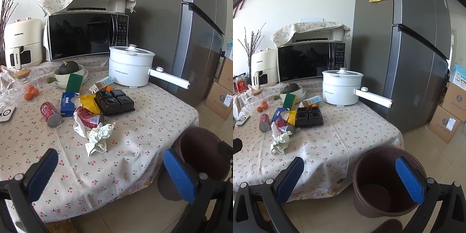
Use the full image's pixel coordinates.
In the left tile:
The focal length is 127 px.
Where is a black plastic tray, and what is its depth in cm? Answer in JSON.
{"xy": [115, 102], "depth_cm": 39.9}
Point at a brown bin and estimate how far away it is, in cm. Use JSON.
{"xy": [202, 153], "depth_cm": 45.4}
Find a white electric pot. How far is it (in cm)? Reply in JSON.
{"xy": [128, 67], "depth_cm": 54.0}
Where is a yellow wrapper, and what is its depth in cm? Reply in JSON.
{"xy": [89, 104], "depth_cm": 44.8}
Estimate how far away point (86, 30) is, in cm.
54.1
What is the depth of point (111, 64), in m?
0.59
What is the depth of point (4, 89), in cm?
49.6
